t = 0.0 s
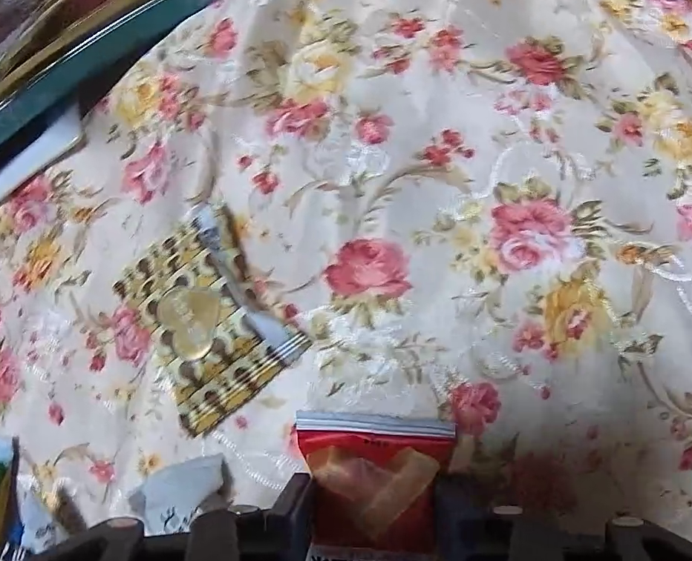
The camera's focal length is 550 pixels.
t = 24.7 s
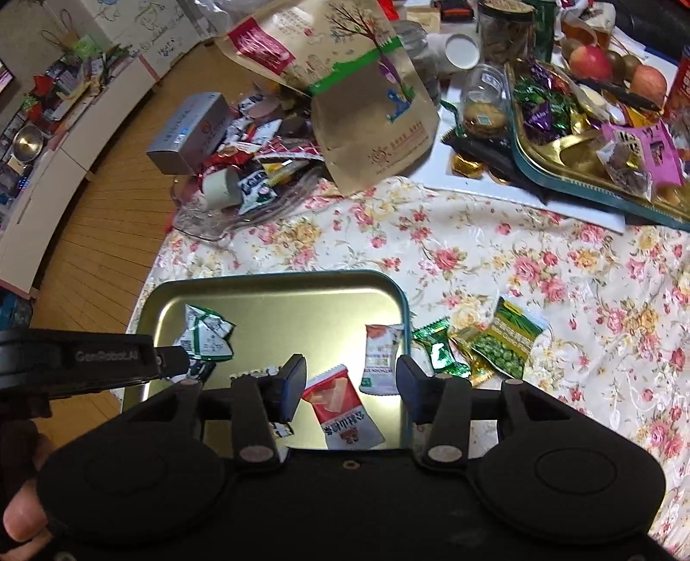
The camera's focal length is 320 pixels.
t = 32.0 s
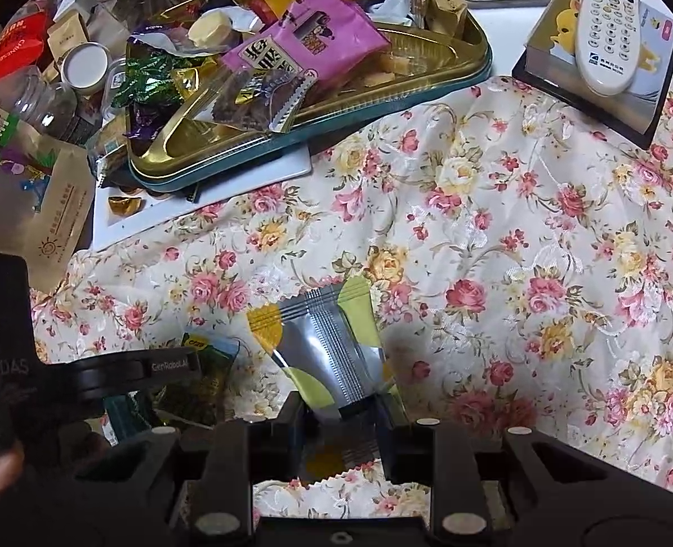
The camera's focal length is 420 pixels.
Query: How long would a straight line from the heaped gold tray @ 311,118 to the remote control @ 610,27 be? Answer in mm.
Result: It's about 240 mm.
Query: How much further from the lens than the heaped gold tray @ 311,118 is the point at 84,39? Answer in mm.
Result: About 124 mm.
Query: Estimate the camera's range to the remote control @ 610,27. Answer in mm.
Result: 222 mm.
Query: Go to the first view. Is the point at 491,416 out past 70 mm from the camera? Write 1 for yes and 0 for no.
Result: 1
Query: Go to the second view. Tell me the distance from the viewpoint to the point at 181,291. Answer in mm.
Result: Maybe 356 mm.
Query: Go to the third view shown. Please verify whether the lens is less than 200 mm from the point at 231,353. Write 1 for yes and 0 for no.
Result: 0
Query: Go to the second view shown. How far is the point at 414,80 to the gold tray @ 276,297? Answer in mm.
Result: Approximately 291 mm.
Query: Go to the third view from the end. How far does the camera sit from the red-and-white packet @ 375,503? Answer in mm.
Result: I'd say 130 mm.
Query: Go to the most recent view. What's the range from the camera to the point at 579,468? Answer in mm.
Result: 68 mm.
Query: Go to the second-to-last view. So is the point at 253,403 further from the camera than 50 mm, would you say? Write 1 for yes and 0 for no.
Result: 1
